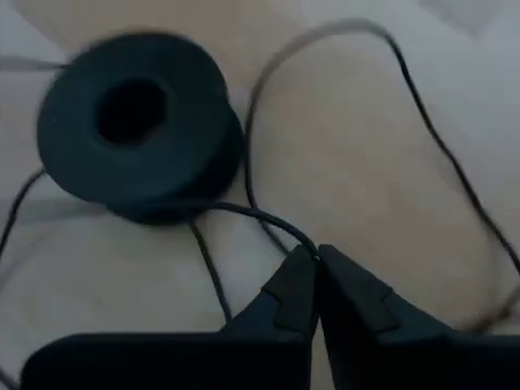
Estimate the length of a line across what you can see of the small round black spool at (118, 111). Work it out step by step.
Actual size ≈ 7.1 cm
Edge pixels: (53, 84), (238, 163)
Size in the image = sqrt((238 - 53)^2 + (163 - 84)^2) = 201 px
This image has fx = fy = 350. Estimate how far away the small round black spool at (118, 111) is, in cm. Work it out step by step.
Distance from the camera = focal length * actual size / size in the image = 350 * 7.1 / 201 = 12.4 cm
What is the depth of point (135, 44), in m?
0.126
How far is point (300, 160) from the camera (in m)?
0.148
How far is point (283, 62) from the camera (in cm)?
16.0
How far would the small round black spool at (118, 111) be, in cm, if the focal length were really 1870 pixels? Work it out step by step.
Distance from the camera = focal length * actual size / size in the image = 1870 * 7.1 / 201 = 66.1 cm
